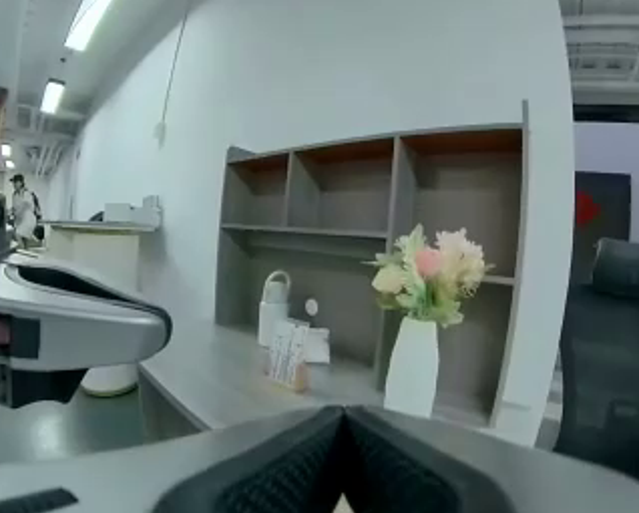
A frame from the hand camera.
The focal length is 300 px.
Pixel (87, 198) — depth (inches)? 125.4 inches
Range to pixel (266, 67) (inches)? 41.9 inches
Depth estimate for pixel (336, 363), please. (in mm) 761 millimeters
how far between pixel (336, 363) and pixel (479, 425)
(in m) 0.386 meters
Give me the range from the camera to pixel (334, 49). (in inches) 33.6 inches
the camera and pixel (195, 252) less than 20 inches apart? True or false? false
